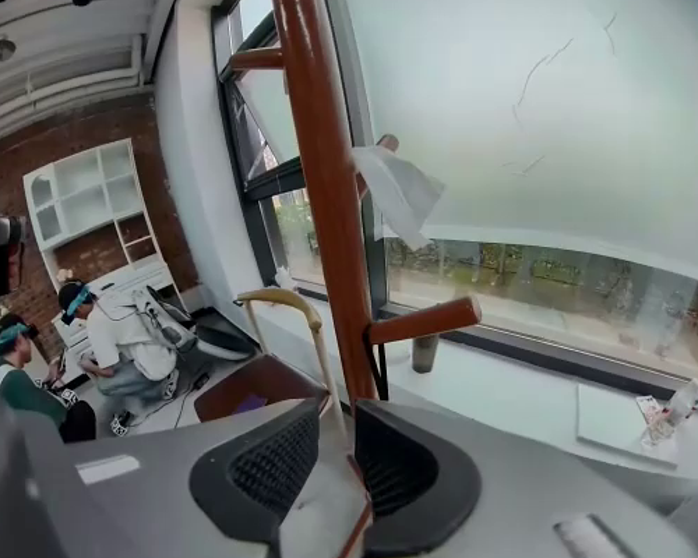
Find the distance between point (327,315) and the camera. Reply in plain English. The camera sees point (327,315) at a depth of 1.049 m.
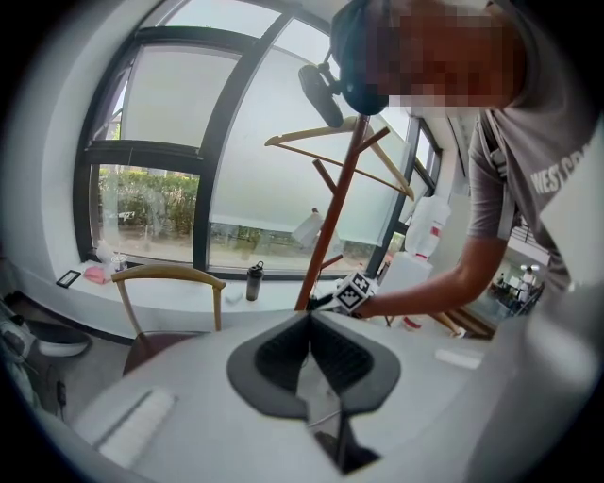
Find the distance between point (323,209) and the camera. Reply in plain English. The camera sees point (323,209) at a depth of 1.095 m.
